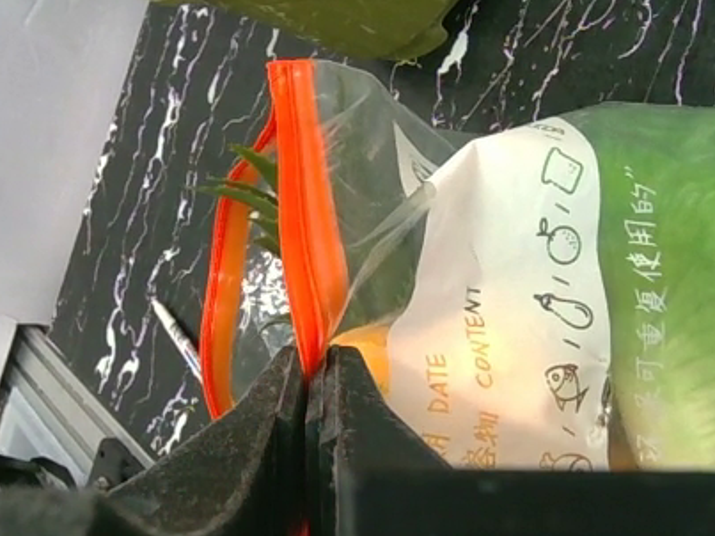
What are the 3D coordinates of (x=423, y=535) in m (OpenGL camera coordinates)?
(0.003, -0.013, -0.036)

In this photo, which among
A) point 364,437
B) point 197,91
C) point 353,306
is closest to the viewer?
point 364,437

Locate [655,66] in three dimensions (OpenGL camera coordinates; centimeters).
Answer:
(14.4, 9.7, -37.1)

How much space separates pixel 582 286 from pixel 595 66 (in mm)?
253

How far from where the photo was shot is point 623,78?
38.1cm

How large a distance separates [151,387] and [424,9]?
0.370m

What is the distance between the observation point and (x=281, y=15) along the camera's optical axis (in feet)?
1.293

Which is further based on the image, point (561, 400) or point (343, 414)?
point (561, 400)

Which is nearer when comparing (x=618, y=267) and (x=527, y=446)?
(x=527, y=446)

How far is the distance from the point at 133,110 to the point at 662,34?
0.489 meters

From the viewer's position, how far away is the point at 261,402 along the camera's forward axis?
11.1 cm

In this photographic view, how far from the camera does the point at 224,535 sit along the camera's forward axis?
0.061 metres

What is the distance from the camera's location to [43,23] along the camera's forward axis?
2.270ft

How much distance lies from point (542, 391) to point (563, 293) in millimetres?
23

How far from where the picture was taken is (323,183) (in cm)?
16.1

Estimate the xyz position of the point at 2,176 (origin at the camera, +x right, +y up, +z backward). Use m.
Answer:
(-0.333, 0.086, -0.717)

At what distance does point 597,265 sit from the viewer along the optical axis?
0.178 meters

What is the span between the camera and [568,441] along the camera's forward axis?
163mm

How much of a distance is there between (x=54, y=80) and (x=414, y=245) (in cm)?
65.0

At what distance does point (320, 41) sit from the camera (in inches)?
17.27

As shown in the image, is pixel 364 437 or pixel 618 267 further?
pixel 618 267

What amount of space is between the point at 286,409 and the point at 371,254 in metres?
0.049

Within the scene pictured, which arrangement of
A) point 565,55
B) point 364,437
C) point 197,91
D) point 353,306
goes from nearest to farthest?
point 364,437
point 353,306
point 565,55
point 197,91
